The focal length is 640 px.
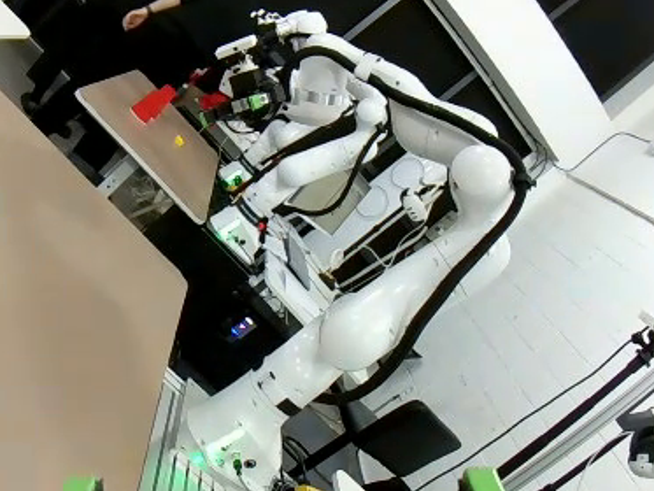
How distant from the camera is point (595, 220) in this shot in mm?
3634

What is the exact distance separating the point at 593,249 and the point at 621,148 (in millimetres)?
925

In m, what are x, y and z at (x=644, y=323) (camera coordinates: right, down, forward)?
(1.508, 0.336, 2.754)

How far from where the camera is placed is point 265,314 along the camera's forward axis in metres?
2.485

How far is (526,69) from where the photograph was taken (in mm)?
4090

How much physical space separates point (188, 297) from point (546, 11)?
10.359 ft

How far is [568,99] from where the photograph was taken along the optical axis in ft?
13.710

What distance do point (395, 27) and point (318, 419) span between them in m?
2.600

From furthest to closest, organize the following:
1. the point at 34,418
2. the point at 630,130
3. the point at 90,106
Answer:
the point at 630,130, the point at 90,106, the point at 34,418

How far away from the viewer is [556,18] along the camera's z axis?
3.946 metres

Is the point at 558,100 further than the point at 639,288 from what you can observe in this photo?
Yes

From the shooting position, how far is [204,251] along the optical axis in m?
2.096

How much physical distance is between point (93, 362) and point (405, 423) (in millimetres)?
1762

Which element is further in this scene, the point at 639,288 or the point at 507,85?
the point at 507,85

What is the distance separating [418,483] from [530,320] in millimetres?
1111

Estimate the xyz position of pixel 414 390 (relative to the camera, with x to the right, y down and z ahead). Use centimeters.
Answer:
(52.6, 84.8, 368.5)

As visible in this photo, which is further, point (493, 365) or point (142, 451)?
point (493, 365)

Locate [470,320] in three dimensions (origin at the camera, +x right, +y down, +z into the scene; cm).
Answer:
(88.4, 44.4, 382.2)

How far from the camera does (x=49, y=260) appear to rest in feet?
2.633

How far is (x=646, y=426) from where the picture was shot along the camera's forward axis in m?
1.183

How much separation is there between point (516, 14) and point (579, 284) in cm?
185.1

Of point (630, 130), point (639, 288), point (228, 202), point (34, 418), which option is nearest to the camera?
point (34, 418)

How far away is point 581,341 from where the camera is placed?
9.961 feet
